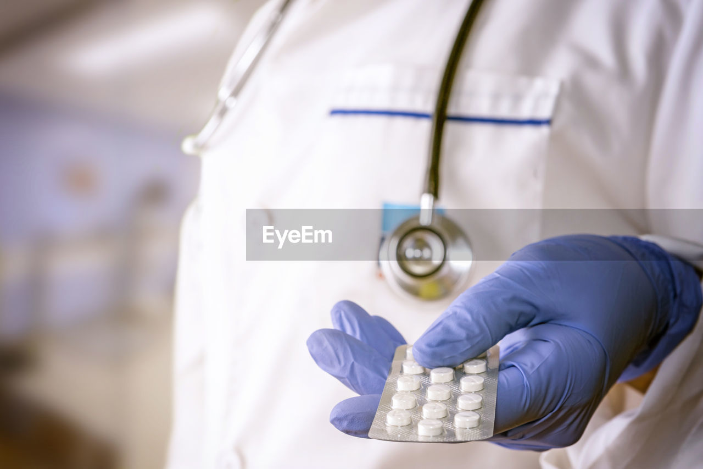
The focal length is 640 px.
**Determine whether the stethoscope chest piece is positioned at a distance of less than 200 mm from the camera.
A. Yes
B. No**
B

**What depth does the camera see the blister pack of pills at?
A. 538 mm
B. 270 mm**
B

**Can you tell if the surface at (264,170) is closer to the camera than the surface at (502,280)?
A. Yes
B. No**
B

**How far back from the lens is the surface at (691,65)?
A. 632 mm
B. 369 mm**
B

